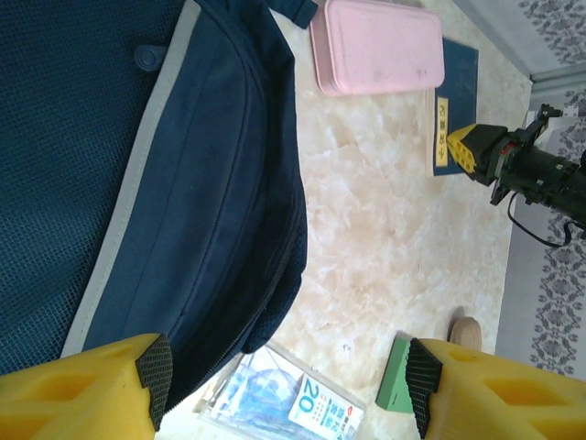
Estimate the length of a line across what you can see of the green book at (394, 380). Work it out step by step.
Physical size ≈ 9.2 cm
Opposite edges: (394, 338), (394, 411)
Size in the image = 411 - 338 = 73 px
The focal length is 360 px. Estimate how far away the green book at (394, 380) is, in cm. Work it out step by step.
Depth = focal length · physical size / size in the image = 360 · 9.2 / 73 = 45.4 cm
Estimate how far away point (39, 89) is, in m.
0.167
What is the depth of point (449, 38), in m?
0.511
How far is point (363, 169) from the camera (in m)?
0.419
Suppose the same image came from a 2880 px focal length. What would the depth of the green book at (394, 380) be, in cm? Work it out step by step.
Depth = focal length · physical size / size in the image = 2880 · 9.2 / 73 = 363.0 cm
